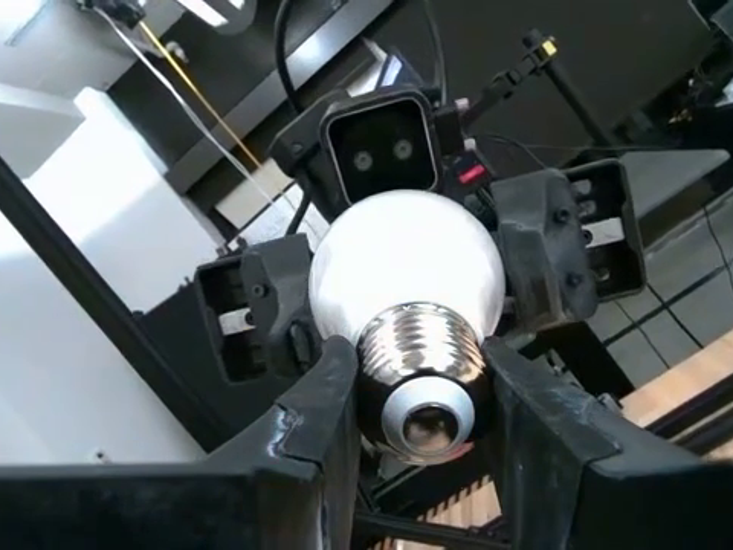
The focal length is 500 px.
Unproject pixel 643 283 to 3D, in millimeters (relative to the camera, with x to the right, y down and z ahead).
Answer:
(120, 4, 210)

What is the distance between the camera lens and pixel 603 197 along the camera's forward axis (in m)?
0.21

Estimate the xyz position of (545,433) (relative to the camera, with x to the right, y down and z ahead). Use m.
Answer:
(0.025, 0.022, 0.067)

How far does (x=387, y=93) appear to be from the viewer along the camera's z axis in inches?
8.40

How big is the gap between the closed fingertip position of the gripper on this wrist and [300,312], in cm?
9.3

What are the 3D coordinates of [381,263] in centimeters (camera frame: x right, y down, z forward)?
(0.4, -0.3, 12.3)

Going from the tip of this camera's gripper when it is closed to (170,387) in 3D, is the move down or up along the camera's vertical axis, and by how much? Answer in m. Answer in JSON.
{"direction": "down", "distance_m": 0.130}

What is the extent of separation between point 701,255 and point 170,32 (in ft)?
11.89

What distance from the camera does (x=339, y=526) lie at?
7.2 cm

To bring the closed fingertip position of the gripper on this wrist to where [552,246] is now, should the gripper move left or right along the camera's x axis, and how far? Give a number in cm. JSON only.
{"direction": "right", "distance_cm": 5.5}

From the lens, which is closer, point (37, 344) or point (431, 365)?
point (431, 365)

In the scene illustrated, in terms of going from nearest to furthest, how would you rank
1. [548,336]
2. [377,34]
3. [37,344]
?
1. [548,336]
2. [37,344]
3. [377,34]

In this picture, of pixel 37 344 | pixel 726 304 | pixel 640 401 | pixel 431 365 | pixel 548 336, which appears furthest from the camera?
pixel 37 344

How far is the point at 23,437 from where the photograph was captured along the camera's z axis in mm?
2458

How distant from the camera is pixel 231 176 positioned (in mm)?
3488

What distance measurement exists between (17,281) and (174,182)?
116.4cm

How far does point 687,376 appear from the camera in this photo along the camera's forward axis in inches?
27.36

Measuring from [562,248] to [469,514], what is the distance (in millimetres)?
721

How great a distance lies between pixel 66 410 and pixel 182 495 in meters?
3.15

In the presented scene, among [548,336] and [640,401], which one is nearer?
[640,401]

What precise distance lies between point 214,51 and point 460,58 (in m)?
1.65

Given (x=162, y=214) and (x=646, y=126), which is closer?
(x=646, y=126)

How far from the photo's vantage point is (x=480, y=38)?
9.405 feet

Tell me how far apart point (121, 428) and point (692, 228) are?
3620 mm

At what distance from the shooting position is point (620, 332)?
8.427 ft

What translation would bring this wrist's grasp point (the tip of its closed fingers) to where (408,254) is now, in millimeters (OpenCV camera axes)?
(-2, -25, 15)

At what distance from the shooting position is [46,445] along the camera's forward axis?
2.50m
